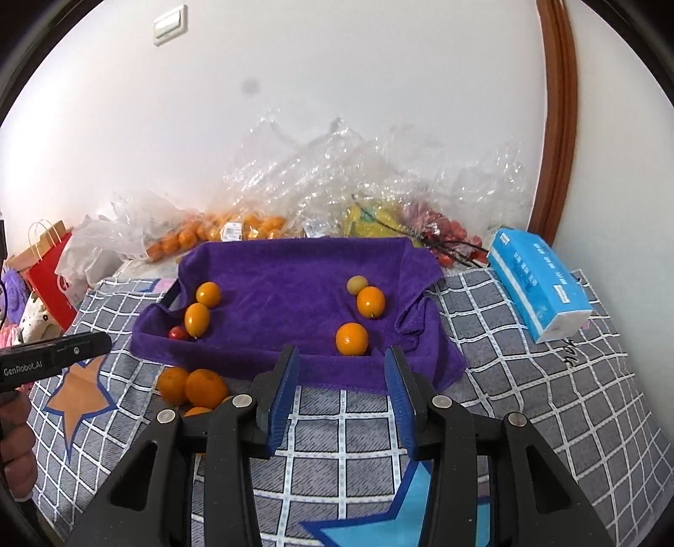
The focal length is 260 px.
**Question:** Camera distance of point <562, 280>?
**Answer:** Approximately 22.5 cm

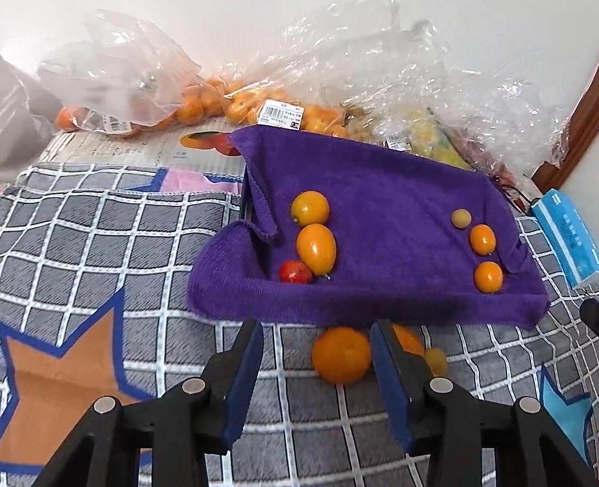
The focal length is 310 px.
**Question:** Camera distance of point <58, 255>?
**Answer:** Approximately 20.6 cm

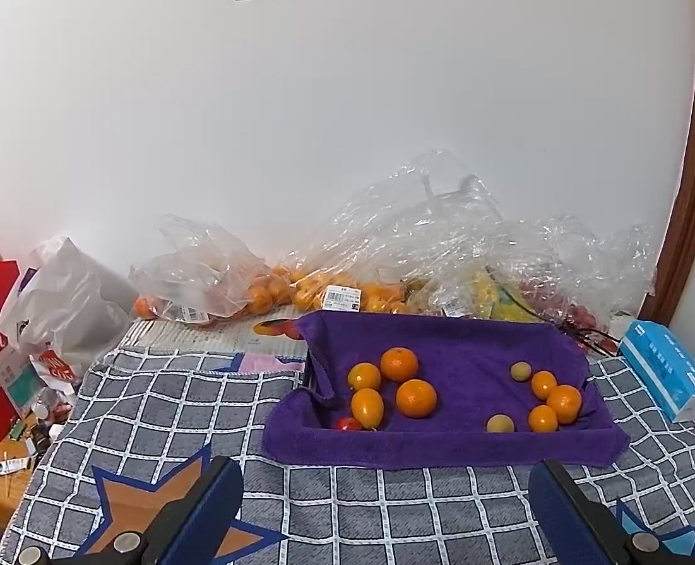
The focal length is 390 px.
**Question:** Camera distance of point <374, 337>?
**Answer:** Approximately 48.6 cm

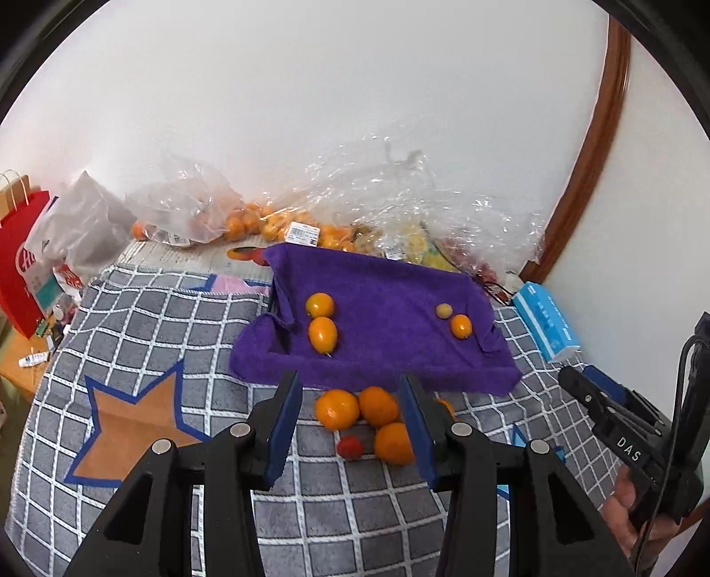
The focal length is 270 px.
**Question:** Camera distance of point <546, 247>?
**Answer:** Approximately 61.0 cm

